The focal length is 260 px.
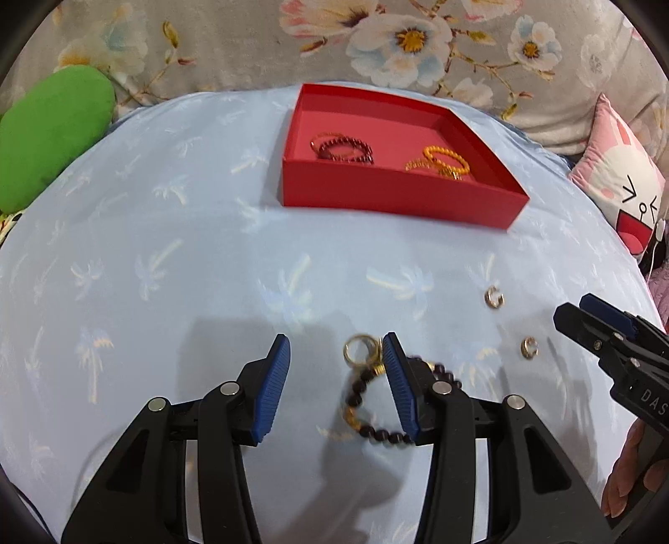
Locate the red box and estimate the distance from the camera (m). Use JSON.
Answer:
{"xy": [397, 197], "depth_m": 0.201}

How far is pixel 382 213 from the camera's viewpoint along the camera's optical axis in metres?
0.213

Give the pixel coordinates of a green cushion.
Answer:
(50, 138)

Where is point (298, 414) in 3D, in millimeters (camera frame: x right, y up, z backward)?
(-19, -75, -120)

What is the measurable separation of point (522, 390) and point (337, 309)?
14.9 cm

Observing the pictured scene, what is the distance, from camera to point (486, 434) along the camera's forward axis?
0.205 ft

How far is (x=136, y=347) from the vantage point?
0.400 ft

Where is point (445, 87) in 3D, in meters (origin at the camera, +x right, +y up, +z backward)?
(0.262, 0.435, -0.451)

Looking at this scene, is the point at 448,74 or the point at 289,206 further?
the point at 448,74

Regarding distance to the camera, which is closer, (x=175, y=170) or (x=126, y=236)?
(x=126, y=236)

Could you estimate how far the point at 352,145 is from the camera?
0.286m

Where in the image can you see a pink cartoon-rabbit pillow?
(619, 180)

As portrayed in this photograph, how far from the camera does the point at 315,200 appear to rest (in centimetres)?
20.1

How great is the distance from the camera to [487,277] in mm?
190

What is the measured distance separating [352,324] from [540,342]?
0.163 m

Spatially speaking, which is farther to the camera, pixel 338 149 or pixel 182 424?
pixel 338 149

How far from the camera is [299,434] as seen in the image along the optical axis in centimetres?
11.4

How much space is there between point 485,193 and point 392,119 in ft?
0.784

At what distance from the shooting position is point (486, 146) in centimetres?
25.9

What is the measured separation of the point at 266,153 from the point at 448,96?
50.7 centimetres
